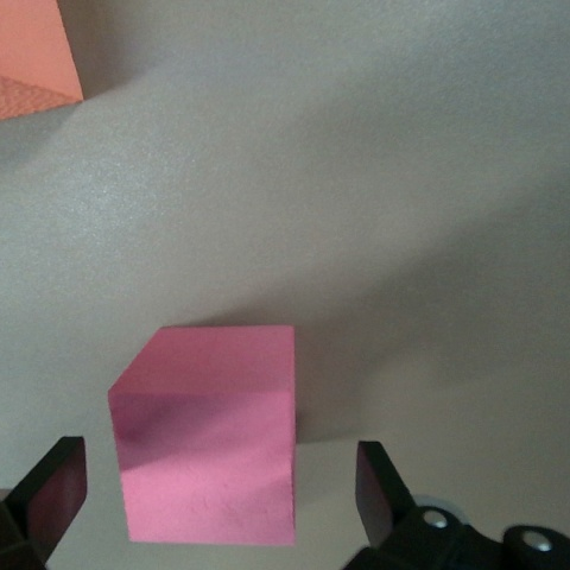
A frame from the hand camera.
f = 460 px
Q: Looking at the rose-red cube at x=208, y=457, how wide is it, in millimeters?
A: To fit around the rose-red cube at x=208, y=457, the fingers should spread 60mm.
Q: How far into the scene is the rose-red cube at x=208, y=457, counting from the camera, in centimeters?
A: The z-distance from the camera to the rose-red cube at x=208, y=457 is 15.1cm.
